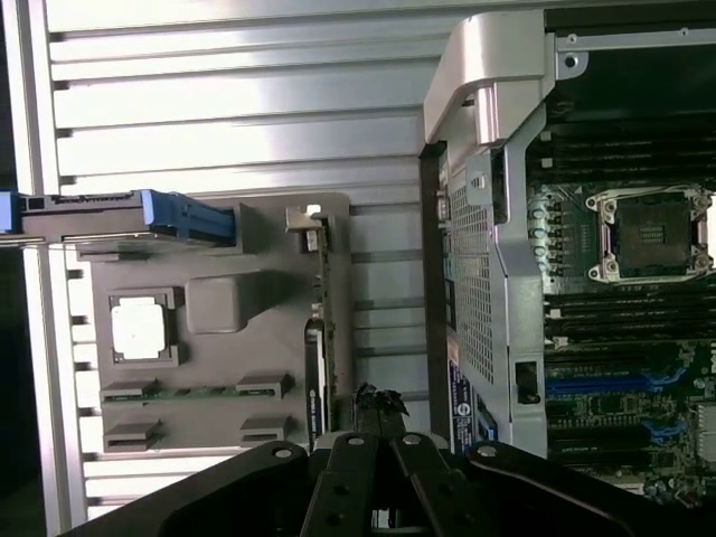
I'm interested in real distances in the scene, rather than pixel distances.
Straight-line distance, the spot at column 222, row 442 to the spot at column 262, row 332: 9.8 cm.
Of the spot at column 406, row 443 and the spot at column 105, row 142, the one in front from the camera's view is the spot at column 406, row 443.
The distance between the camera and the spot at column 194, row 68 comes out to 36.4 cm.
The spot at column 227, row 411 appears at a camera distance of 36.4 cm.
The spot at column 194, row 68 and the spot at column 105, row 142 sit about 9.8 cm from each other.
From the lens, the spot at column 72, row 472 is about 38.0 cm away.
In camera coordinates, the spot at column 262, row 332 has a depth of 36.3 cm.
